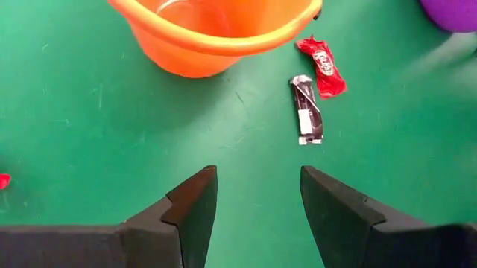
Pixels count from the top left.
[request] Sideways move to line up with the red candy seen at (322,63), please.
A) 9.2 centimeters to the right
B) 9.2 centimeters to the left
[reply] A) 9.2 centimeters to the right
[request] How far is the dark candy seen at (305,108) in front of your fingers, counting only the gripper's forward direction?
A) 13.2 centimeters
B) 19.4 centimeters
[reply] B) 19.4 centimeters
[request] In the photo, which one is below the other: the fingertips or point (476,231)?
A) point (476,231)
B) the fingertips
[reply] A) point (476,231)
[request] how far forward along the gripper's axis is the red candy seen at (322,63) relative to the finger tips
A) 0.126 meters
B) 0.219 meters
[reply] B) 0.219 meters
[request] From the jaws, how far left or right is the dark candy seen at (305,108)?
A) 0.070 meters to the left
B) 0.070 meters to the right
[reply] B) 0.070 meters to the right
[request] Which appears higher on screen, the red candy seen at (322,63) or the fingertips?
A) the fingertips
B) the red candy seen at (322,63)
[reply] B) the red candy seen at (322,63)
